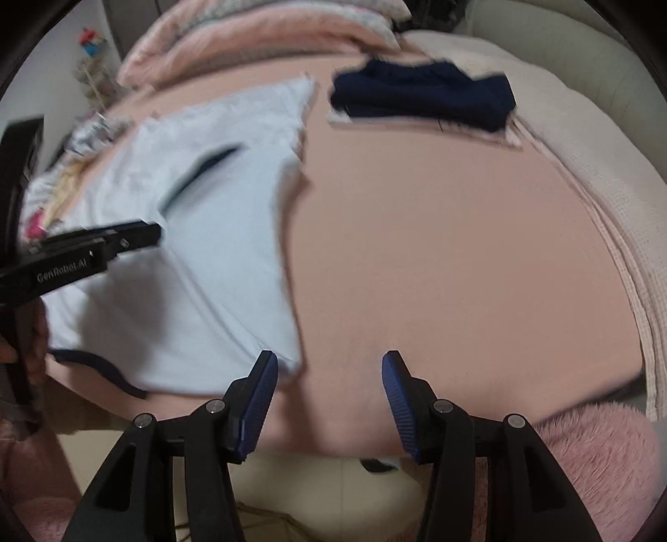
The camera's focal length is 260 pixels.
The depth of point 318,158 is 21.5 cm.
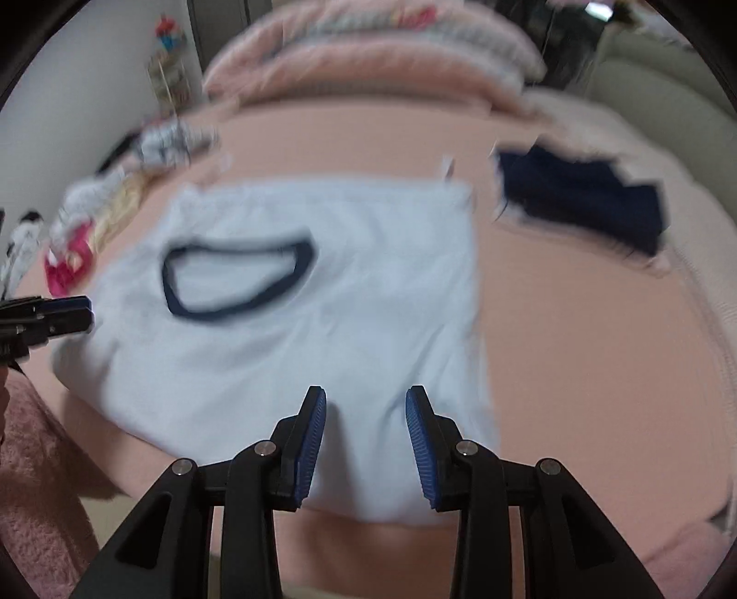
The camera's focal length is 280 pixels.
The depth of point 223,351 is 18.3 cm.
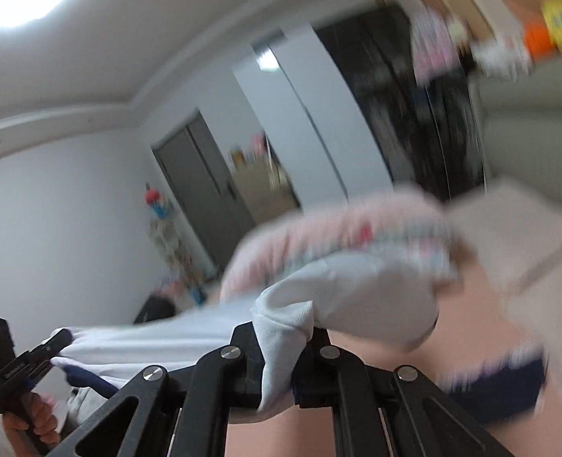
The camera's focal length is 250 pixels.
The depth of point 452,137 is 170.3 cm.
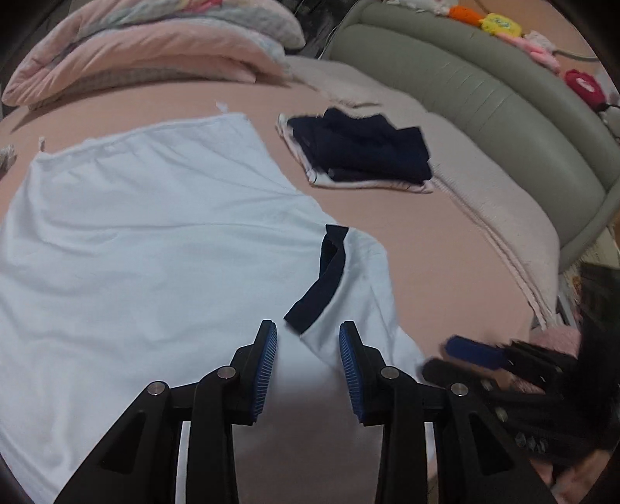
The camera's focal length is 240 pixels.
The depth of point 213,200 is 20.8 cm.
